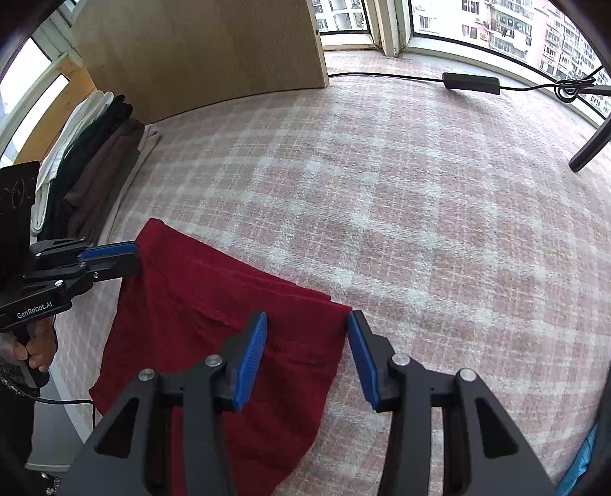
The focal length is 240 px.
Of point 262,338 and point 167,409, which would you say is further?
point 262,338

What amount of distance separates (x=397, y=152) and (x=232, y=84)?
25.2cm

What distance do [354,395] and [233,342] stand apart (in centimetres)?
8.0

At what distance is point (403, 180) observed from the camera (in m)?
0.16

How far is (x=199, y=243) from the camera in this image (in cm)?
18.3

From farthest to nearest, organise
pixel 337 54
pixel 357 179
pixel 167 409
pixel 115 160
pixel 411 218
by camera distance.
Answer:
pixel 337 54
pixel 115 160
pixel 357 179
pixel 411 218
pixel 167 409

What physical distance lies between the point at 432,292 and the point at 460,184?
0.291 ft

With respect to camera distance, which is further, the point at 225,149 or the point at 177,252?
the point at 225,149

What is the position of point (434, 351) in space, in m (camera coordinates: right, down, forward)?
(0.075, 0.057, 0.115)

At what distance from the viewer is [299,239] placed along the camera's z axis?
0.17 meters

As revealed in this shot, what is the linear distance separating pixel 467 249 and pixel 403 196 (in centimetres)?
5.9

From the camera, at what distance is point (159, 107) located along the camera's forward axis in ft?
1.05

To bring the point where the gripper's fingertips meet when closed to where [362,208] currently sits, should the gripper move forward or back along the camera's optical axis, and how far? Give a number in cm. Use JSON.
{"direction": "forward", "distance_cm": 3.2}

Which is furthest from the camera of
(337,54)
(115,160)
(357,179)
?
(337,54)

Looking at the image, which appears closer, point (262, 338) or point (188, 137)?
point (262, 338)

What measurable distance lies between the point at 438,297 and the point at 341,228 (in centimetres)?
7.9

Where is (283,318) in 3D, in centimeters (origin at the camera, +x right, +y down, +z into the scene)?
(-1.4, 3.8, 13.6)

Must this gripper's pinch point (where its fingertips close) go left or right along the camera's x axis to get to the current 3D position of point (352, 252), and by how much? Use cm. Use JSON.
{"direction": "right", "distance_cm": 2.8}

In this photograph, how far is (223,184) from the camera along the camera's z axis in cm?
21.0

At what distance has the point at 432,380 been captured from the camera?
0.220 feet

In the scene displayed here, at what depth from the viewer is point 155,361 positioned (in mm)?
146

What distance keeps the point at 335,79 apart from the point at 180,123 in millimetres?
260

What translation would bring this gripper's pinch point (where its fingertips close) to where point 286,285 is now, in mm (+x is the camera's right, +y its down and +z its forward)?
(-14, -16, 16)

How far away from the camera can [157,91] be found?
28.5 centimetres

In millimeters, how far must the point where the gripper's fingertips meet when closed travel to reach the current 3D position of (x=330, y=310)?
13

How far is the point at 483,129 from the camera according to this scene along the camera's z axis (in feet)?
0.51

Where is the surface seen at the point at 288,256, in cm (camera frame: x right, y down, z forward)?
(-1.3, 0.2, 16.3)
